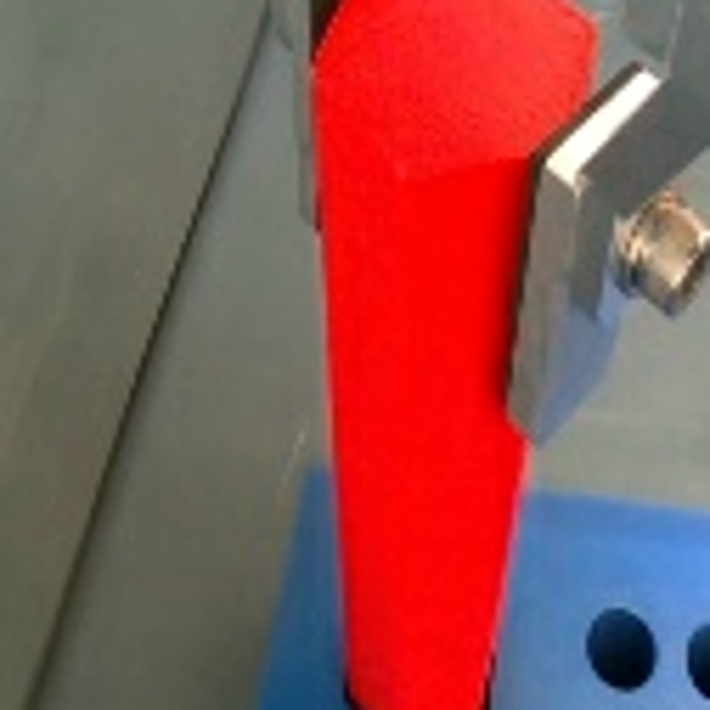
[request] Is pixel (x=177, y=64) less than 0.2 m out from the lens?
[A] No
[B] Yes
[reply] A
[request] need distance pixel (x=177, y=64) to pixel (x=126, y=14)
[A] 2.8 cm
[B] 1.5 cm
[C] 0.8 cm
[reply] A
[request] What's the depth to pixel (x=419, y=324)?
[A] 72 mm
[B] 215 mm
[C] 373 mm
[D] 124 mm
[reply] D
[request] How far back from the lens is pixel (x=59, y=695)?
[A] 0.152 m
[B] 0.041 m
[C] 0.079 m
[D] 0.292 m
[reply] D
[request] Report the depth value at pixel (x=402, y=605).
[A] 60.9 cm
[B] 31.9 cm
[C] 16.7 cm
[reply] C
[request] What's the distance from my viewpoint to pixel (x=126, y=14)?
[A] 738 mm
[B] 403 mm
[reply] B
